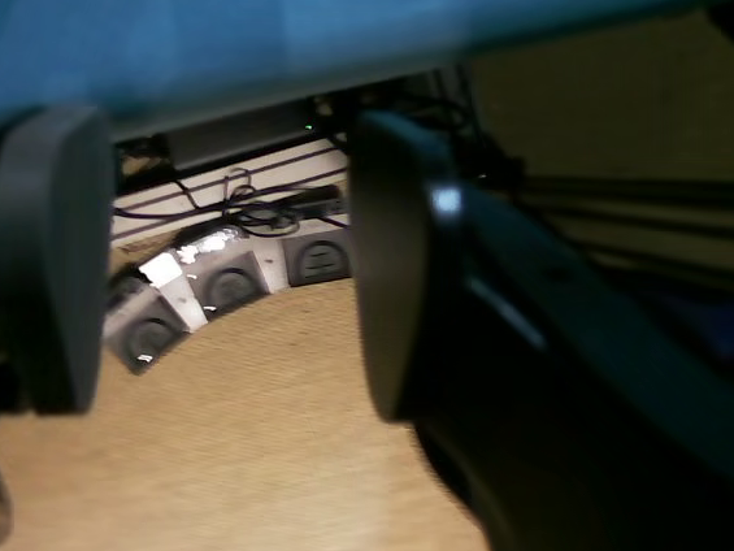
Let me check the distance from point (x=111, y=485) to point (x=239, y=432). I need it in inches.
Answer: 7.6
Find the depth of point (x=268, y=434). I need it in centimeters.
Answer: 103.3
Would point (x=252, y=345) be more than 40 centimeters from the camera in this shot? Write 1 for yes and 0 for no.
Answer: 1
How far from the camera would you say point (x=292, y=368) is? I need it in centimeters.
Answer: 103.1
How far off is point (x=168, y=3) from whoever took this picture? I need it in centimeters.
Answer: 21.0
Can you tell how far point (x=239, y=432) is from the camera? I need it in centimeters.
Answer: 102.1
